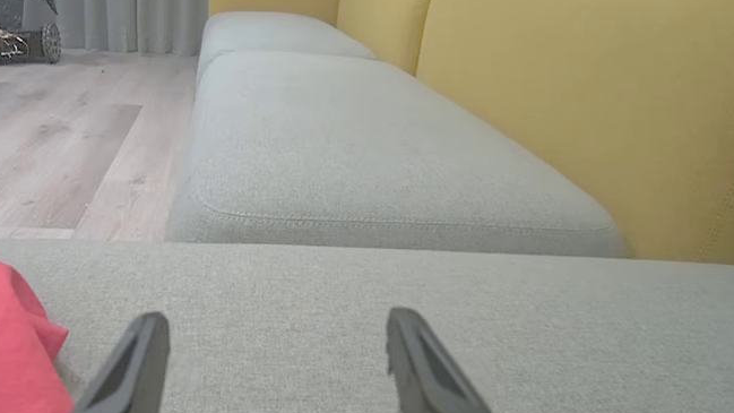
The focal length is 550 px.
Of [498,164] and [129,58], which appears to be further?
[129,58]

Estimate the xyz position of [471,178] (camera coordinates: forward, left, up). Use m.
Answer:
(0.740, -0.128, 0.033)

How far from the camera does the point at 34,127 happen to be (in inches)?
72.86

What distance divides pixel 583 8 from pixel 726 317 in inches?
25.82

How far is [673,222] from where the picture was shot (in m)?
0.74

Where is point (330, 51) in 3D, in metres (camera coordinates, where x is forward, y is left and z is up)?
(1.790, 0.118, 0.477)

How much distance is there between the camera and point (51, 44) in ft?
9.61

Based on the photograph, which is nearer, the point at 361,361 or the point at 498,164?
the point at 361,361

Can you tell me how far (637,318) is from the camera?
41.0 cm

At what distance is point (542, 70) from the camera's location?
104.0 cm

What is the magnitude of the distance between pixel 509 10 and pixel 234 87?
556mm

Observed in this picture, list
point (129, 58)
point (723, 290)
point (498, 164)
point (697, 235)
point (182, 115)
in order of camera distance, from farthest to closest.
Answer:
1. point (129, 58)
2. point (182, 115)
3. point (498, 164)
4. point (697, 235)
5. point (723, 290)

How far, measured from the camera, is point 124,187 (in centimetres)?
147.1

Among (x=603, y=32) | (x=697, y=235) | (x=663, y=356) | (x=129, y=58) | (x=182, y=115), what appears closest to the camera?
(x=663, y=356)

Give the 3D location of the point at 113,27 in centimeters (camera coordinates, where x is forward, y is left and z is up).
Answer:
(346.2, 160.9, 114.9)

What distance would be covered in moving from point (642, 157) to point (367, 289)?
0.53m

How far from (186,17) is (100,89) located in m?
1.28

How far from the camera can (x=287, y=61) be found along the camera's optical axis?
1.40 meters

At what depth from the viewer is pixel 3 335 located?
22.2 cm

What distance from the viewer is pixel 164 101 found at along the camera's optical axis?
2433mm

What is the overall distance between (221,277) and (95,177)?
4.287ft

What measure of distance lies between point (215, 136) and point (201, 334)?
1.791 feet
